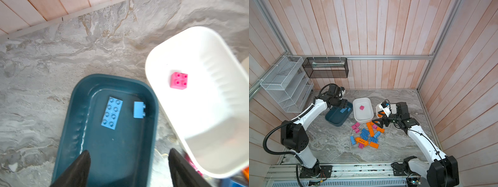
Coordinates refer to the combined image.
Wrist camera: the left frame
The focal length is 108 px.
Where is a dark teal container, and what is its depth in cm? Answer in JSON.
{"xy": [124, 141], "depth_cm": 24.5}
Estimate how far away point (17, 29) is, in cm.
31.4
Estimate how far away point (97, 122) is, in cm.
25.1
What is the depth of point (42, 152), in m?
0.250
